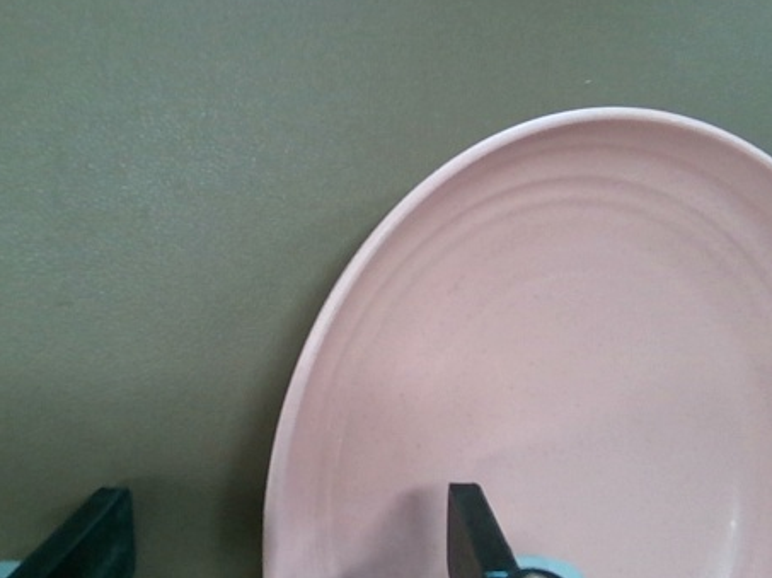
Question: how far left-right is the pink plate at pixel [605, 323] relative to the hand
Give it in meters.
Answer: 0.089 m to the right.

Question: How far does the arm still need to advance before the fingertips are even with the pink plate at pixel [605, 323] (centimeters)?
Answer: About 2.7 cm.

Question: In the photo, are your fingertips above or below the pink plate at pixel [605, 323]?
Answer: Below.

